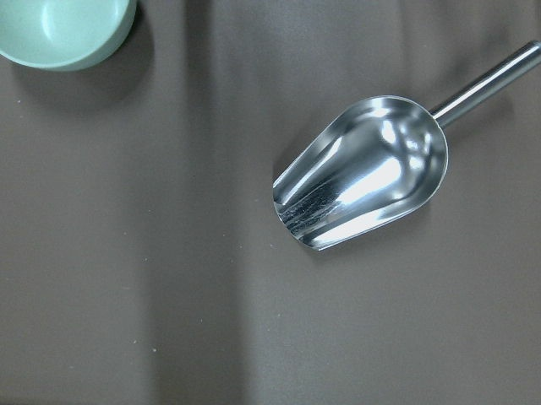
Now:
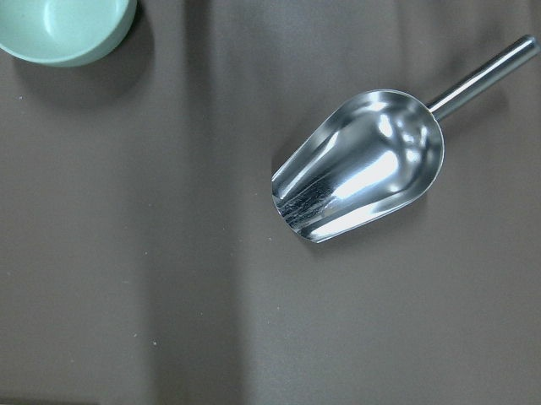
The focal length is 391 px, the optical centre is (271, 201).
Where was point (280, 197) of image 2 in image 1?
[281, 204]
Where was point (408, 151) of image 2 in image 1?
[412, 158]
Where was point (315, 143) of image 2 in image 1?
[317, 150]
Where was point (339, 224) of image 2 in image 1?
[342, 231]
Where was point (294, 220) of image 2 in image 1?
[296, 227]
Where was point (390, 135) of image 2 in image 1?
[393, 141]
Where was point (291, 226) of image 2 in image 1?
[292, 233]
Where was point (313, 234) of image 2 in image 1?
[315, 241]
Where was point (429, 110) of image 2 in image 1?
[433, 117]
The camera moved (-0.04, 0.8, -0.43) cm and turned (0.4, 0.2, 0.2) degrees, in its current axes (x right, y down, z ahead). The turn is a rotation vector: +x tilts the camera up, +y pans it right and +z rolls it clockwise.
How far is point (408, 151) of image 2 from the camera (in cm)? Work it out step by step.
In image 1: (412, 158)
Lens distortion: small
Corrected for the turn = (412, 158) rotated by (-0.4, -0.2, -0.2) degrees = (410, 160)
Parallax in y = 160 - 151 = 9 px, too small to triangulate
Estimated depth ~ 31.9 cm
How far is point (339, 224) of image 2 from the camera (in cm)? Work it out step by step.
In image 1: (342, 231)
Lens distortion: small
Corrected for the turn = (342, 231) rotated by (-0.4, -0.2, -0.2) degrees = (341, 233)
Parallax in y = 233 - 224 = 9 px, too small to triangulate
Estimated depth ~ 32.7 cm
